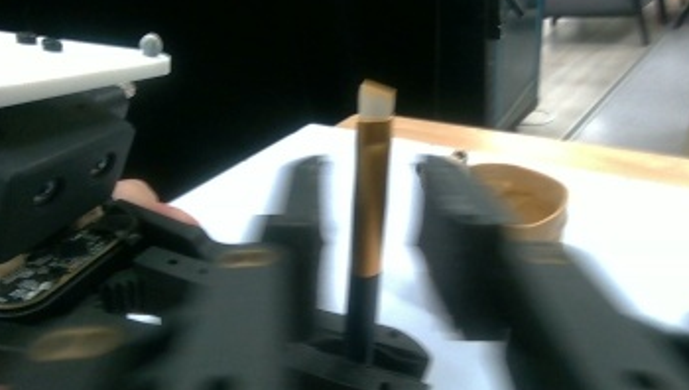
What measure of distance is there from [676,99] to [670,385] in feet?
8.40

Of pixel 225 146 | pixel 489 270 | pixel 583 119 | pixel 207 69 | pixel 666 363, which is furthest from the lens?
pixel 583 119

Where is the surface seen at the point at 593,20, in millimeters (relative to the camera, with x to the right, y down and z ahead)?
(2031, -1421, 3511)

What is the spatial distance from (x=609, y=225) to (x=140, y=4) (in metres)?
1.07

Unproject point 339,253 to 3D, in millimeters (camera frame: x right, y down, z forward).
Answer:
(-4, 49, 361)

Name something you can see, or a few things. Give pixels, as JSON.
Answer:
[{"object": "brush", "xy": [371, 213]}]

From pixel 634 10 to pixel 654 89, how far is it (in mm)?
920

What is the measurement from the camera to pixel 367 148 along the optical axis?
10.0 cm

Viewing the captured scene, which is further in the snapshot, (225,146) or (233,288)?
(225,146)

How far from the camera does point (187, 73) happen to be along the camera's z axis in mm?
1134

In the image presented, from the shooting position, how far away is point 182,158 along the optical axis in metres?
1.18

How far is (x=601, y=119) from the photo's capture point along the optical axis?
2.00m

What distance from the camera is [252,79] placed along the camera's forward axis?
4.267 feet

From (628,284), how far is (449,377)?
0.14m

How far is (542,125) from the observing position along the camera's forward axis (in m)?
2.04

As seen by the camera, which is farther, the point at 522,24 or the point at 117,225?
the point at 522,24

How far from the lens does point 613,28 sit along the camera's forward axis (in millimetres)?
3233

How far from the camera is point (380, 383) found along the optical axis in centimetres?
10.6
